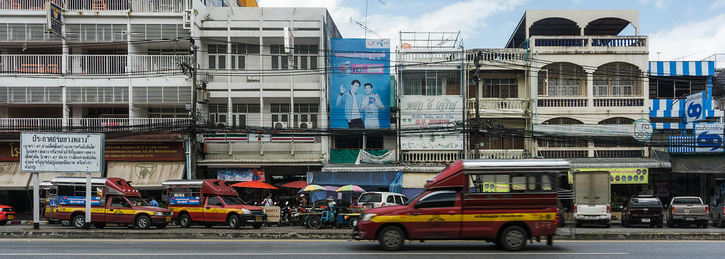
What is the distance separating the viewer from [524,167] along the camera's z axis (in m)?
12.3

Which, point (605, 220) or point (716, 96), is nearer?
point (605, 220)

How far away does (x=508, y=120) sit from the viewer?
28.0 m

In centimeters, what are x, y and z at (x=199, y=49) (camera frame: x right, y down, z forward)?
(-868, -422, 2755)

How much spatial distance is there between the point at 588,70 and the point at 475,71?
6.87 m

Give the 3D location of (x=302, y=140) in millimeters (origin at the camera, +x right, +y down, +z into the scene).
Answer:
(-3055, 537, 26250)

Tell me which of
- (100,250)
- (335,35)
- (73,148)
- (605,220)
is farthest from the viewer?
(335,35)

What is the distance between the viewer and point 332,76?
27.8 meters

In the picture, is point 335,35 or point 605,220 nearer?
point 605,220

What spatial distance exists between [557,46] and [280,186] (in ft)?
55.2

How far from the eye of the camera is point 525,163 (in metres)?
12.4

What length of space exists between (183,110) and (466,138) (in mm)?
15380

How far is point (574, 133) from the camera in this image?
27188 millimetres

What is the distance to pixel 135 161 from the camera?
2675 cm

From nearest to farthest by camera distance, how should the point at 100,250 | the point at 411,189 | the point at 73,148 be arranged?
the point at 100,250 → the point at 73,148 → the point at 411,189

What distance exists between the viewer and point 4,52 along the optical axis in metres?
28.5

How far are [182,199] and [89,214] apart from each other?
411 centimetres

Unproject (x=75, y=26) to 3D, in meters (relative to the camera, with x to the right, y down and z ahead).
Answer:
(-14.88, -5.36, 26.92)

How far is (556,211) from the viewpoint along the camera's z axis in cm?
1254

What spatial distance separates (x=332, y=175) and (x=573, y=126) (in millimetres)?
12911

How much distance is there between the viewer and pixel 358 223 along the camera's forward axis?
12.8 metres

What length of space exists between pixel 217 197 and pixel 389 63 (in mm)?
11713

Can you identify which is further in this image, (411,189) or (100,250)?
(411,189)
